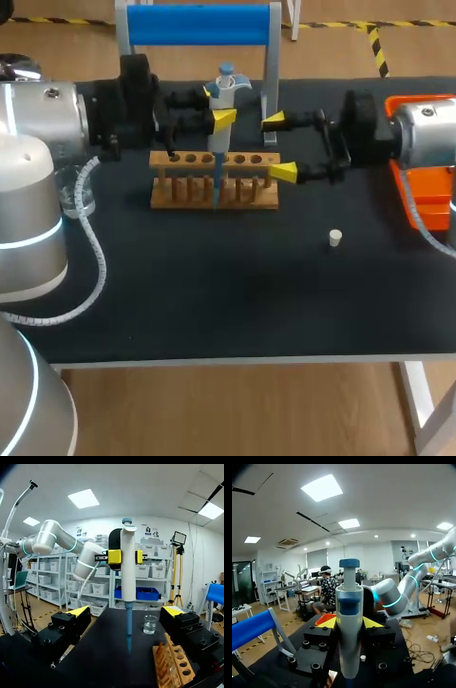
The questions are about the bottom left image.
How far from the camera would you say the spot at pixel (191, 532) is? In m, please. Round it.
Around 1.9 metres.
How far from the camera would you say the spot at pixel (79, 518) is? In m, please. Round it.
Around 2.7 metres.
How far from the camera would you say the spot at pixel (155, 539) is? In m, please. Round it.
Around 2.2 metres.
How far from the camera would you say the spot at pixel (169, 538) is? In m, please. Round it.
Around 2.1 metres.
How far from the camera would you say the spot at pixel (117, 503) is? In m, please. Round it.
Around 1.9 metres.
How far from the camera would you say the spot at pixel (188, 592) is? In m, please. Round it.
Around 2.0 metres.
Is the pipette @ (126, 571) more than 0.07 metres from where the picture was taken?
Yes.
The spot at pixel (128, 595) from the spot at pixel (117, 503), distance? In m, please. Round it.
Around 2.4 metres.
